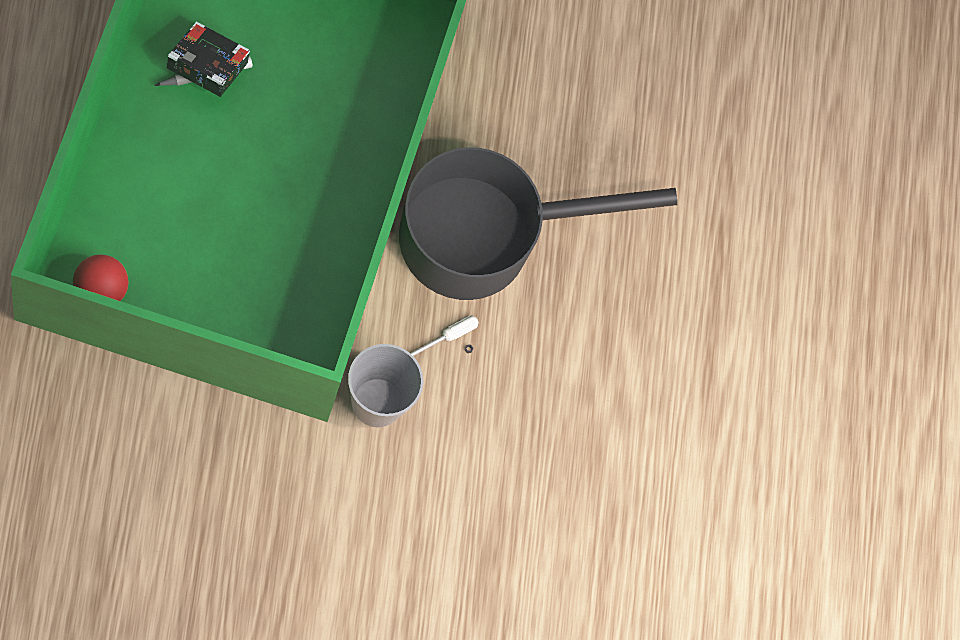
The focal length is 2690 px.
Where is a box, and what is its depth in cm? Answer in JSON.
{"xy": [208, 59], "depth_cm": 334.6}
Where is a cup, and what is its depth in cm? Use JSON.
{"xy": [384, 384], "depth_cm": 330.0}
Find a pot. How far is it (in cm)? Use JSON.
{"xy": [487, 220], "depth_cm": 338.6}
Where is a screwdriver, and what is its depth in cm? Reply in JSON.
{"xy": [452, 332], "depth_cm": 332.0}
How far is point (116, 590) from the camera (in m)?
3.178
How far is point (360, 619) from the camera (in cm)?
320.9
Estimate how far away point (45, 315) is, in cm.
320.9
